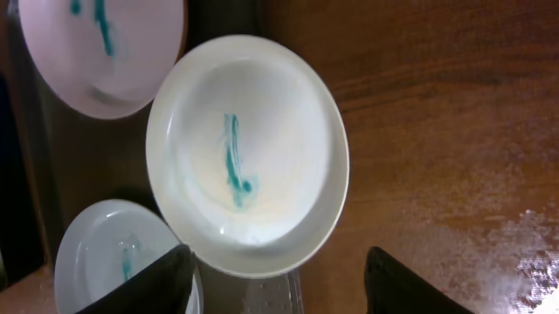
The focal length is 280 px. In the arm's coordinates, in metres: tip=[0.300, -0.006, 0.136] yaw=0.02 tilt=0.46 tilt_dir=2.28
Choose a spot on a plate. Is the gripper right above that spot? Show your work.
Plate: pixel (247, 155)
Where the gripper would land: (326, 192)
Error right in the picture ≈ -0.069 m
Error up in the picture ≈ 0.023 m
Picture right, in the arm's axes = (cos(yaw), sin(yaw)) = (cos(0.02), sin(0.02)) = (1.000, 0.020)
Picture up, in the arm's axes = (-sin(yaw), cos(yaw)) = (-0.020, 1.000)
Move = error right · picture right + error up · picture up = -0.069 · (1.000, 0.020) + 0.023 · (-0.020, 1.000) = (-0.069, 0.022) m
Goal = tip + move = (0.300, -0.006) + (-0.069, 0.022) = (0.231, 0.016) m
Distance to move = √((-0.069)² + 0.022²) = 0.072 m
Lined up (within 0.02 m)? 0.072 ≥ 0.02, so no
